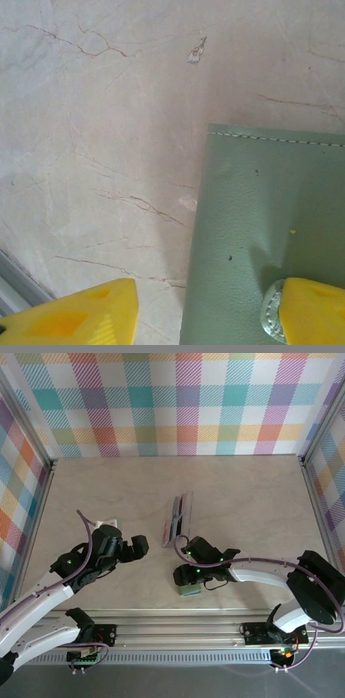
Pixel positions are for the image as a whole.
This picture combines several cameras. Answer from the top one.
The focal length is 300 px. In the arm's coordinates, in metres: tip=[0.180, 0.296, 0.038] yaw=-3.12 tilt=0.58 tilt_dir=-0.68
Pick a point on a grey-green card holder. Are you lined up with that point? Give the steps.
Grey-green card holder: at (316, 218)
Spot straight below the gripper: (222, 282)
Offset right in the picture ≈ 0.030 m
Offset up in the picture ≈ 0.024 m
Picture right, in the arm's axes = (cos(yaw), sin(yaw)) = (cos(-3.12), sin(-3.12)) = (-1.000, -0.022)
Picture up, in the arm's axes = (-sin(yaw), cos(yaw)) = (0.022, -1.000)
Move = offset right × picture right + offset up × picture up = 0.030 × (-1.000, -0.022) + 0.024 × (0.022, -1.000) = (-0.029, -0.025) m
Goal = tip + move = (0.180, 0.296) + (-0.029, -0.025) = (0.151, 0.271) m
Length of the move = √((-0.029)² + (-0.025)²) = 0.038 m
Lined up (within 0.02 m)? 0.038 ≥ 0.02, so no
